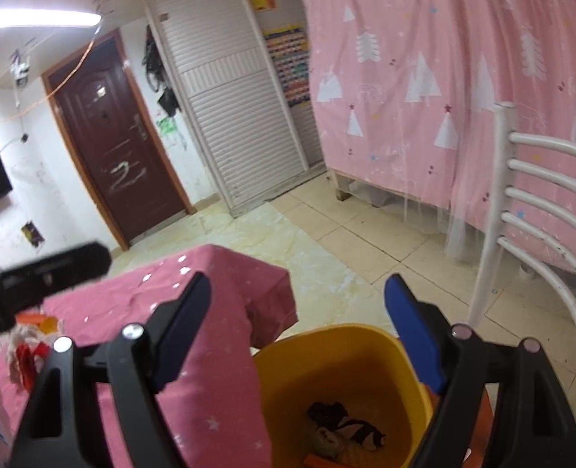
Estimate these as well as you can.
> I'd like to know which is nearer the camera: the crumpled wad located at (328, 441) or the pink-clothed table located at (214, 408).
The pink-clothed table.
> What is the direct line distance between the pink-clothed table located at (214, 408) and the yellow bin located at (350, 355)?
Around 0.216 metres.
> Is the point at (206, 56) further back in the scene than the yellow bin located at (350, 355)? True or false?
True.
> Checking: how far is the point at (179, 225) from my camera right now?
Around 2.453 metres.
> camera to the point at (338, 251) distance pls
Around 1.424 metres.
